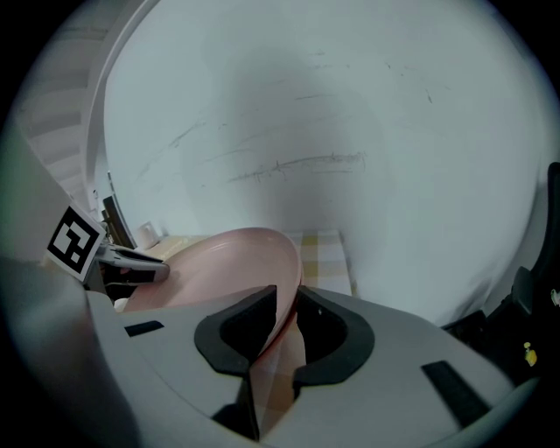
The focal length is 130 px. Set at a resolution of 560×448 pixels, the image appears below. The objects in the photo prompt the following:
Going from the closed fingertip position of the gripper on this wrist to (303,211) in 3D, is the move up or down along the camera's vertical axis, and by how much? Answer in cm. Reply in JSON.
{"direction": "up", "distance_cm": 7.5}

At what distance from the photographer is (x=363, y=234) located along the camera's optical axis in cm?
24.9

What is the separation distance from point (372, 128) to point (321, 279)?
255mm

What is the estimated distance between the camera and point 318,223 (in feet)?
0.874

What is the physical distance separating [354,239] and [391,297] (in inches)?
9.67

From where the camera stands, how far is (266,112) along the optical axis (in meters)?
0.201

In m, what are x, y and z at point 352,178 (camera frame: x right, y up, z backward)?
(0.119, 0.077, -0.216)

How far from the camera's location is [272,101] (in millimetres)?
191

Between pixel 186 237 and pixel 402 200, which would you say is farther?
pixel 186 237

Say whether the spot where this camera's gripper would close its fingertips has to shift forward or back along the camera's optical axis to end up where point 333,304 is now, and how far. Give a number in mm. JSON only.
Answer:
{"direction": "back", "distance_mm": 34}

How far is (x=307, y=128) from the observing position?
0.656 feet

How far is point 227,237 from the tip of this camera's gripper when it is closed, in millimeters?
145

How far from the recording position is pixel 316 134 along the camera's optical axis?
201 mm

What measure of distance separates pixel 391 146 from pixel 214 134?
0.350m

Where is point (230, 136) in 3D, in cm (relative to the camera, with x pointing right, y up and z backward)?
(-11.4, 17.7, -23.5)

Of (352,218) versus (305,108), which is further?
(352,218)

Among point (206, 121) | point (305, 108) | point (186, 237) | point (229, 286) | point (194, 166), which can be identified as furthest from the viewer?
point (186, 237)

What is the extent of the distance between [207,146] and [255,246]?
0.846ft

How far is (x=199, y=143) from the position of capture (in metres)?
0.255

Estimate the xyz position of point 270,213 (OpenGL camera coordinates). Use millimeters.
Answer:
(-32, 18, -285)

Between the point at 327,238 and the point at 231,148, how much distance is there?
269mm

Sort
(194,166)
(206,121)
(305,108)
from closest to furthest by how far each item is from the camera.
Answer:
(305,108), (206,121), (194,166)

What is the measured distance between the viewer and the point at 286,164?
0.235 metres

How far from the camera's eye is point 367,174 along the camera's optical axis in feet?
0.676

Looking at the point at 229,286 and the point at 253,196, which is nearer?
the point at 229,286

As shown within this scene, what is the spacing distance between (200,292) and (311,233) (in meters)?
0.224

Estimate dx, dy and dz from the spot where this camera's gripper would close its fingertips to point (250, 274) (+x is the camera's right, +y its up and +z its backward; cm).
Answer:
(-3.8, -1.4, -5.3)
